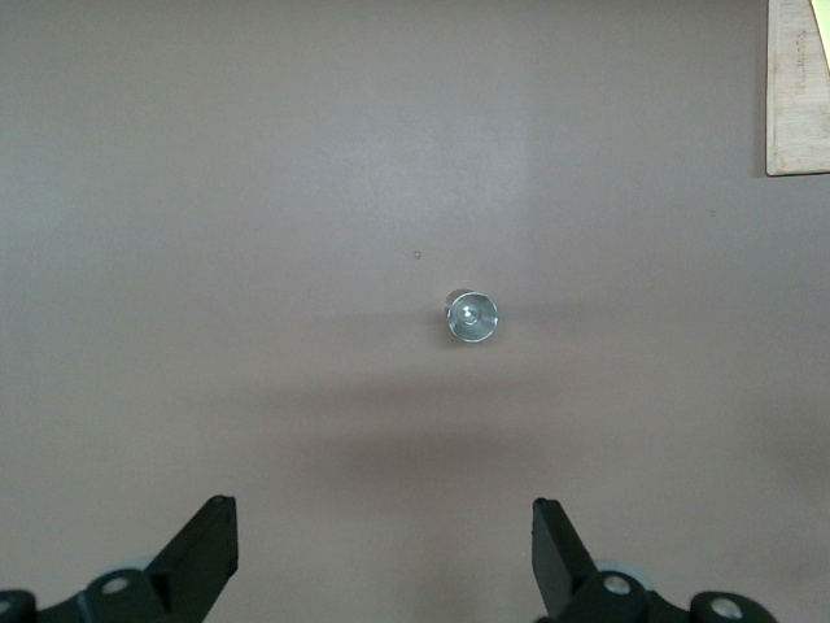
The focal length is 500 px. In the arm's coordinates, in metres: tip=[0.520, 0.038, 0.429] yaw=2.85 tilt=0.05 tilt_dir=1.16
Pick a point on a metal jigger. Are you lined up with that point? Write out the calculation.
Metal jigger: at (471, 316)
Going straight down, the gripper lands at: (413, 318)
Gap right in the image ≈ 0.059 m
Gap up in the image ≈ 0.016 m
Image right, in the arm's axes = (cos(yaw), sin(yaw)) = (cos(2.85), sin(2.85)) = (-0.958, 0.287)
Image up, in the arm's axes = (-sin(yaw), cos(yaw)) = (-0.287, -0.958)
Move = gap right · image right + gap up · image up = 0.059 · (-0.958, 0.287) + 0.016 · (-0.287, -0.958) = (-0.061, 0.002) m
Goal = tip + move = (0.520, 0.038) + (-0.061, 0.002) = (0.459, 0.040) m
Distance to move = √((-0.061)² + 0.002²) = 0.061 m
Lined up (within 0.02 m)? 0.061 ≥ 0.02, so no
